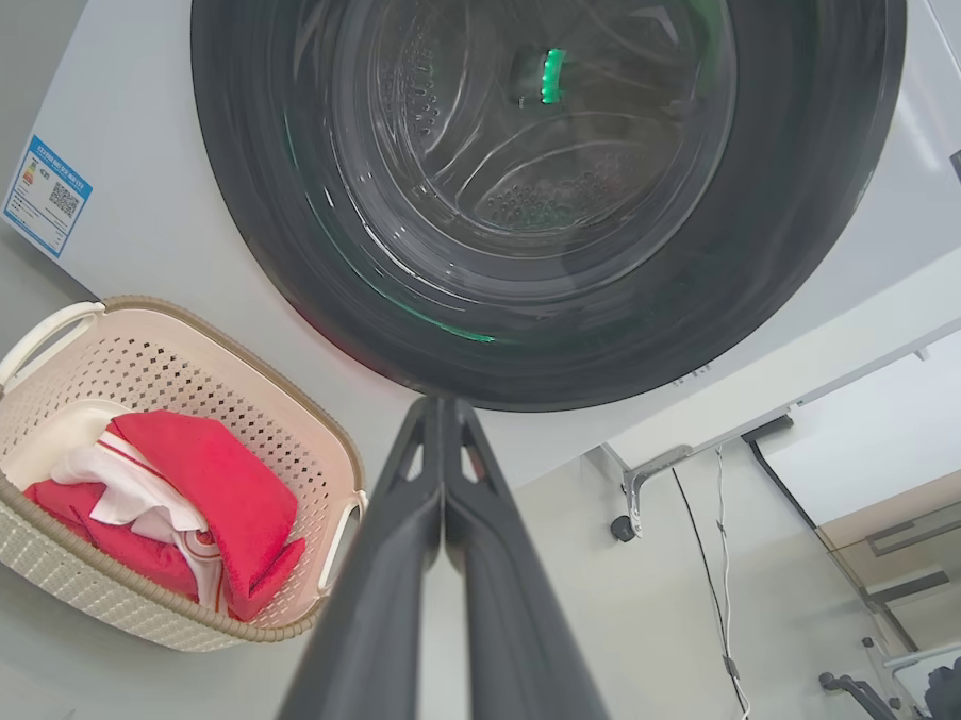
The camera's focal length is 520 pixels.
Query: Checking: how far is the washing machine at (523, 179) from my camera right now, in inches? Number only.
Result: 15
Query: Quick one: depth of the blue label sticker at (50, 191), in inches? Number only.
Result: 17
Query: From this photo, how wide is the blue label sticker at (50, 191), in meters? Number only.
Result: 0.06
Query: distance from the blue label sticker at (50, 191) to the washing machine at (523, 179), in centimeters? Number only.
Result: 39
